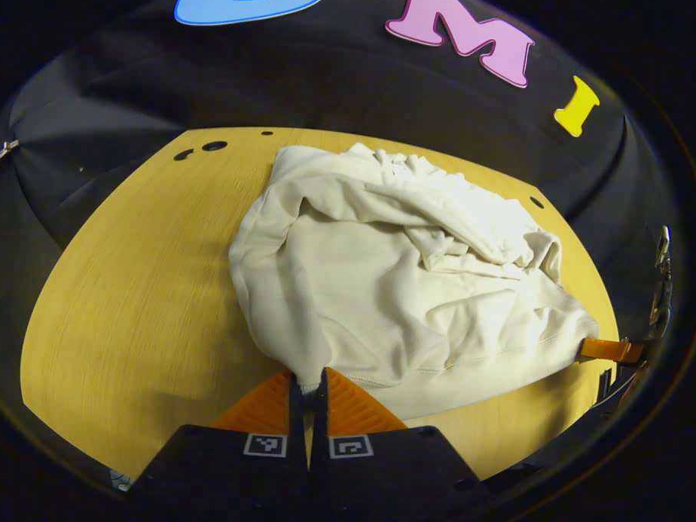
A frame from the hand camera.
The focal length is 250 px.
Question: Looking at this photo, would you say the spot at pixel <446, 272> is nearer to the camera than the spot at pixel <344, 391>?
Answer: no

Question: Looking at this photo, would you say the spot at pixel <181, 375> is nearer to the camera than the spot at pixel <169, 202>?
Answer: yes

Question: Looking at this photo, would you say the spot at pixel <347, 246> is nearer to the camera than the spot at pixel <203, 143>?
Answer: yes

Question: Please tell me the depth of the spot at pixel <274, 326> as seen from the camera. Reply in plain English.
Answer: Close to 0.154 metres.

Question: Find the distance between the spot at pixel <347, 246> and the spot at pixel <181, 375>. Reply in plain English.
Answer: ~0.210 metres

